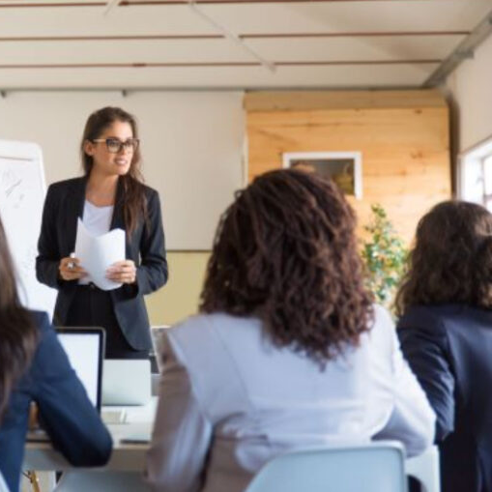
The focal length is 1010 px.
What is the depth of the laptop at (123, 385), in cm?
246.7
